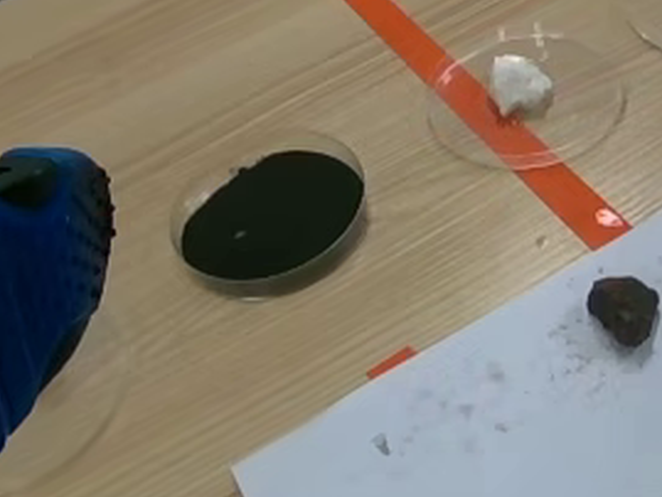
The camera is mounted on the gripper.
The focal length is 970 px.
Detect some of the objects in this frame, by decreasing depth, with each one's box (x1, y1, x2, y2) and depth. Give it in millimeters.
clear petri dish: [428, 27, 625, 170], 445 mm
white rock: [490, 54, 554, 118], 443 mm
petri dish with black powder: [172, 133, 367, 298], 429 mm
dark rock: [588, 276, 660, 349], 348 mm

